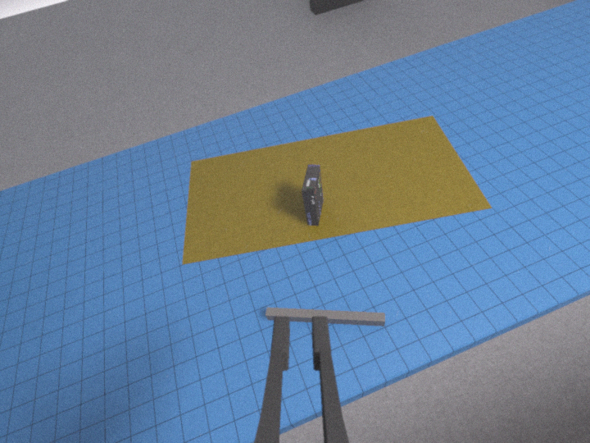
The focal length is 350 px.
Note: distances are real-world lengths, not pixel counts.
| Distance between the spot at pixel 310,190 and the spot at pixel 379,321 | 0.16 m |
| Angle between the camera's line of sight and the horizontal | 51 deg |
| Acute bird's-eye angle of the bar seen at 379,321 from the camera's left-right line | 6 deg |
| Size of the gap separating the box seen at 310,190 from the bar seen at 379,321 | 0.12 m |
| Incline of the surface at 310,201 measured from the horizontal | 90 deg |
